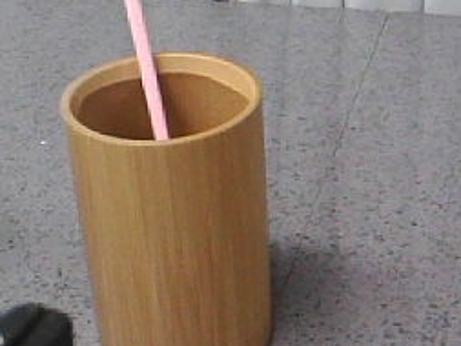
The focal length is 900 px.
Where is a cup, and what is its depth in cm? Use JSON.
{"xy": [172, 210], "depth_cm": 34.9}
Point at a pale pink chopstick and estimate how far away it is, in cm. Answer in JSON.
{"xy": [155, 115], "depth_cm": 38.6}
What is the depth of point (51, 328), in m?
0.107
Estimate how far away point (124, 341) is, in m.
0.389
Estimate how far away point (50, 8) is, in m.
0.803
